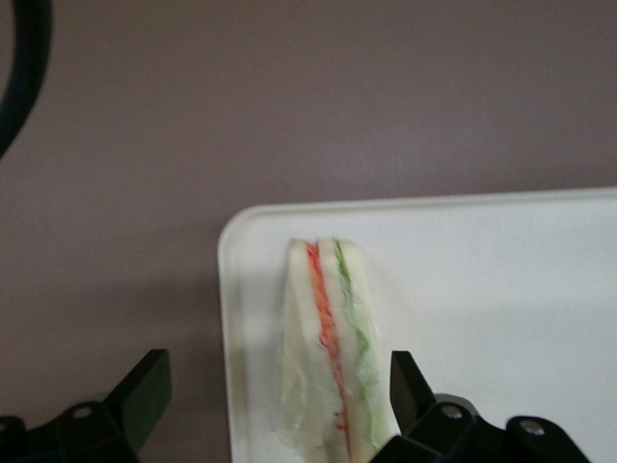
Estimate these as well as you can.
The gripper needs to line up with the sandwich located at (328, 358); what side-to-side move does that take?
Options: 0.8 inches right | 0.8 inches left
0.8 inches right
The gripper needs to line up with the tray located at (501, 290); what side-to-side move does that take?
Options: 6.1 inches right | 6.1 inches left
6.1 inches right
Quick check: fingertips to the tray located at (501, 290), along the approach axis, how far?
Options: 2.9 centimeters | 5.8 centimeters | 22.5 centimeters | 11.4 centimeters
11.4 centimeters
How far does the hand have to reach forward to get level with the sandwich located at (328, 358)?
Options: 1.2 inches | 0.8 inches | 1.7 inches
1.2 inches
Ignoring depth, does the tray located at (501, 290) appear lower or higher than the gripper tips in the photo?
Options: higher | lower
higher
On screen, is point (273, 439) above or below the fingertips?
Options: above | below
below
